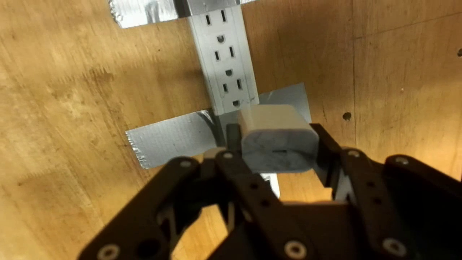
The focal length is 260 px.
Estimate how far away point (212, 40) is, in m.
0.222
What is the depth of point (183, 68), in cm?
25.4
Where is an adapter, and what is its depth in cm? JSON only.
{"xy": [278, 134], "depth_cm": 14.6}
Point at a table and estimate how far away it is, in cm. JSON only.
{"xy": [108, 72], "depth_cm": 24.6}
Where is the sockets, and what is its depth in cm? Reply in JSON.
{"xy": [229, 73], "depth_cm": 23.8}
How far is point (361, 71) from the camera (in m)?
0.283
